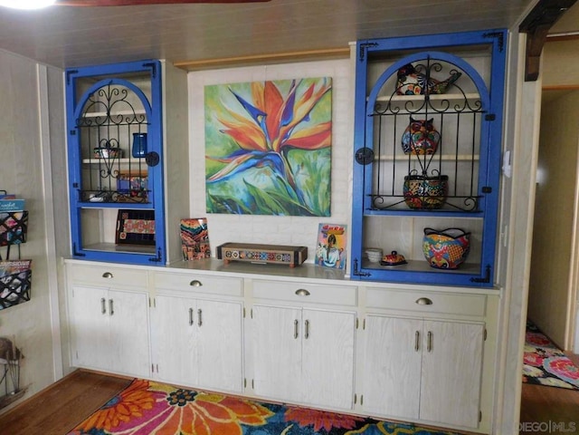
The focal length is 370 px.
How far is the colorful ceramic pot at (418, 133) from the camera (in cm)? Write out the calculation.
Edge pixels: (401, 137), (440, 137)
Actual span ≈ 22.7 cm
Span in the image = 440 - 401 = 39 px
Depth = focal length × actual span / span in the image = 370 × 22.7 / 39 = 215.4 cm
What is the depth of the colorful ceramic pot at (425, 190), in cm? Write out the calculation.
Edge pixels: (403, 191), (448, 191)
Actual span ≈ 25.5 cm
Span in the image = 448 - 403 = 45 px
Depth = focal length × actual span / span in the image = 370 × 25.5 / 45 = 209.7 cm
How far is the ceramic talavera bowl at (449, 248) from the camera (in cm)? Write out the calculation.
Edge pixels: (422, 245), (470, 245)
Actual span ≈ 27.7 cm
Span in the image = 470 - 422 = 48 px
Depth = focal length × actual span / span in the image = 370 × 27.7 / 48 = 213.5 cm
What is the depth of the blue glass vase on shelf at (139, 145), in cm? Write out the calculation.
Edge pixels: (139, 132), (139, 158)
Actual span ≈ 18.1 cm
Span in the image = 158 - 132 = 26 px
Depth = focal length × actual span / span in the image = 370 × 18.1 / 26 = 257.6 cm
